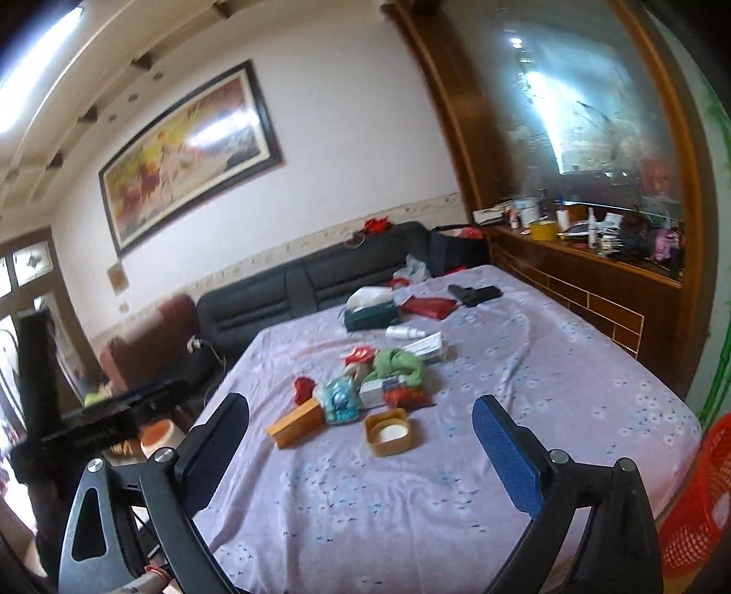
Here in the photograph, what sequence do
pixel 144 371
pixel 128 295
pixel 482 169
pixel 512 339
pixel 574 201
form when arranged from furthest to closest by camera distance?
pixel 128 295
pixel 144 371
pixel 482 169
pixel 574 201
pixel 512 339

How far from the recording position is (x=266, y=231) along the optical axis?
6.427 ft

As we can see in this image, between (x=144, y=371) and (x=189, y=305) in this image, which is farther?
(x=189, y=305)

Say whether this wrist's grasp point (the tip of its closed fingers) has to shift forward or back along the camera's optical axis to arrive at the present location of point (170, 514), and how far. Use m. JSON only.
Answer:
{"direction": "back", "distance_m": 0.087}

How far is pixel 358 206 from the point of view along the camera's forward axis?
6.185 ft

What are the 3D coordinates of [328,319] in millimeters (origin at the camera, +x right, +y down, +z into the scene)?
(-107, 11, 948)

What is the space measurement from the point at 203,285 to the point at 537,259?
2362 mm

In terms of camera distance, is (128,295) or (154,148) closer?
(154,148)

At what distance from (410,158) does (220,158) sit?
4.703ft

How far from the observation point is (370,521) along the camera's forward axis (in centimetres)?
27.1

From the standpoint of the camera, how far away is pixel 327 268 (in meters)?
1.805

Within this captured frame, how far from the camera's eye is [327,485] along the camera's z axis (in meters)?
0.341

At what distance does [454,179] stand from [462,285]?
1326mm

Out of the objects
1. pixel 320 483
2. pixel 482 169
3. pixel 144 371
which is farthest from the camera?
pixel 144 371

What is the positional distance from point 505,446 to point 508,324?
558 millimetres

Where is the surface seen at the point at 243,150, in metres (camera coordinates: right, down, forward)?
(-0.873, -1.237, 1.702)

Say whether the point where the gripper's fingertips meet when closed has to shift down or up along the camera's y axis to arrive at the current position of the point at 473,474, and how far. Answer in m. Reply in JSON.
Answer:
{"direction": "down", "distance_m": 0.160}

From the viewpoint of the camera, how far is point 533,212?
900 millimetres

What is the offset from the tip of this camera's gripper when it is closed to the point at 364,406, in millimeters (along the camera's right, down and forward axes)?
(6, 122, 344)

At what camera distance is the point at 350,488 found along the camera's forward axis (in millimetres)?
326

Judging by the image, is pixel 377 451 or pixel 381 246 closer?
pixel 377 451

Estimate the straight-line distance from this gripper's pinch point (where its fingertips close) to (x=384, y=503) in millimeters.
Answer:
256

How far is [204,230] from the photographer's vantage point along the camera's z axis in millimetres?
1948

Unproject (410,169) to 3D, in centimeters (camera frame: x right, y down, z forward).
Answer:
(35.5, -103.3, 176.3)

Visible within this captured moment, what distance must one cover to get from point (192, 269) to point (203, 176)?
798 mm

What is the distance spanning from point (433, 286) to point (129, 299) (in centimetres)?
294.6

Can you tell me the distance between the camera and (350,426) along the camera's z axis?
0.445 m
